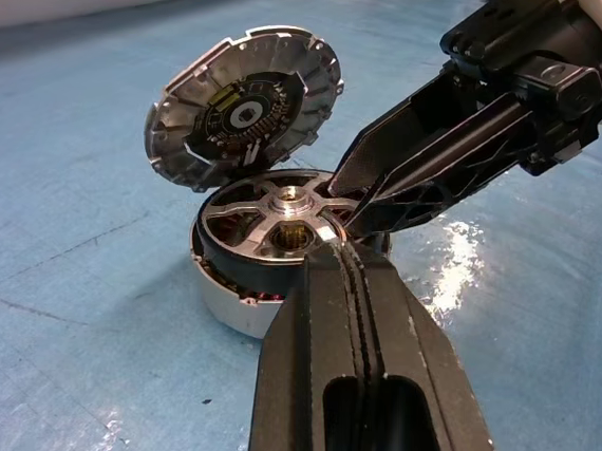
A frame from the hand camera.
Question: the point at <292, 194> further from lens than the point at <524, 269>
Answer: No.

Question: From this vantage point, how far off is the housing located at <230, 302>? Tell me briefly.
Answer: 6.8 in or so.

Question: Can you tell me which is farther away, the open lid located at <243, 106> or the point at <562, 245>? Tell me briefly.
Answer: The point at <562, 245> is farther.

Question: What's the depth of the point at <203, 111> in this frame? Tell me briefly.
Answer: 6.4 in.

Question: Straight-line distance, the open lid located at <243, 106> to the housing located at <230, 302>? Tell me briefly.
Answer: Around 3.2 in.

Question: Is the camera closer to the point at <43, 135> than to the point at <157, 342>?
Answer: No.

